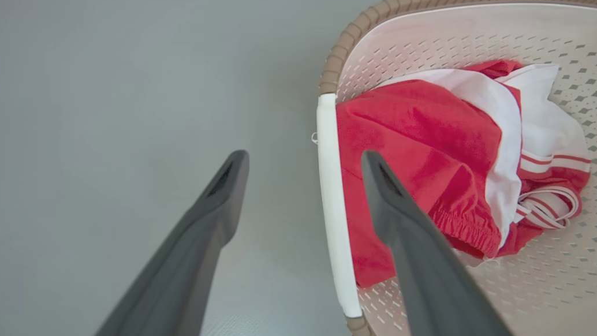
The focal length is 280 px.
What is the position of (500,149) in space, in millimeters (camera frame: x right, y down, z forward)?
(150, -13, 207)

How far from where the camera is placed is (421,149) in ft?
0.64

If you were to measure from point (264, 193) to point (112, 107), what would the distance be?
0.17 meters

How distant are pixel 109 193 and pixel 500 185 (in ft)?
1.15

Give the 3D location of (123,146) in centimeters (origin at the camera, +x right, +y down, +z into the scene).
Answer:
(-17.6, -2.2, 27.9)

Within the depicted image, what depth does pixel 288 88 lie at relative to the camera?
29.3 centimetres

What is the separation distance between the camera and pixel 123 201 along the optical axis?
28.1cm

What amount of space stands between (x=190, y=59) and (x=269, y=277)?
239 millimetres

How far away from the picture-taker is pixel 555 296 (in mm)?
219

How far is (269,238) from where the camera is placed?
289mm

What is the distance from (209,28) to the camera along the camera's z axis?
28.7 centimetres

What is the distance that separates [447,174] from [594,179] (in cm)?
17.8

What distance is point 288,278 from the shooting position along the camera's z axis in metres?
0.28

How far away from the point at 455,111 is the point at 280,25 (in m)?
0.20

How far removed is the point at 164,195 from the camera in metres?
0.29

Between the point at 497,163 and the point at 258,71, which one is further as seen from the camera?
the point at 258,71

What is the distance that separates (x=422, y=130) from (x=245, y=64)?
0.19 m

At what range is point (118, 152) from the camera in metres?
0.28

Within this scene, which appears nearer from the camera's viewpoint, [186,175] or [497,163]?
[497,163]

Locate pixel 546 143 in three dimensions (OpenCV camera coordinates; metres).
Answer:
(0.222, -0.022, 0.246)
